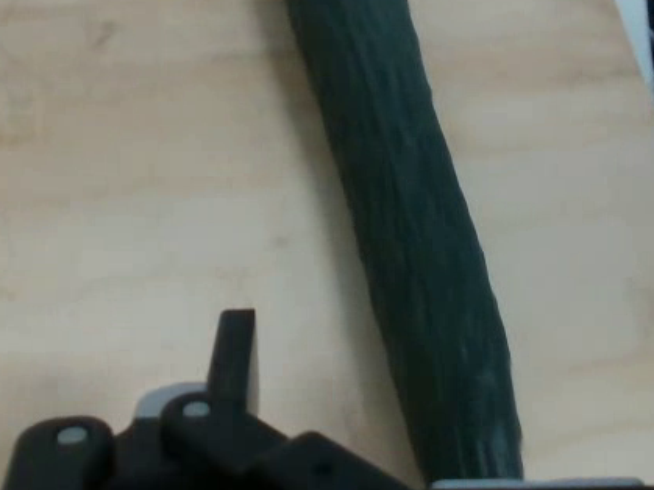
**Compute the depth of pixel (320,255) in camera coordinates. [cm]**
approx. 28.3 centimetres

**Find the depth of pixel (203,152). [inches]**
approx. 11.4 inches

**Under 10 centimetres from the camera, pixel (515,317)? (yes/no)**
no

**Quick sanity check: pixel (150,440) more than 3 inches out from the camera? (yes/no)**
yes

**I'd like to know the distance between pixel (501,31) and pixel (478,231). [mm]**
approx. 81 millimetres

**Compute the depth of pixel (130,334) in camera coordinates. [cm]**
approx. 26.0 centimetres

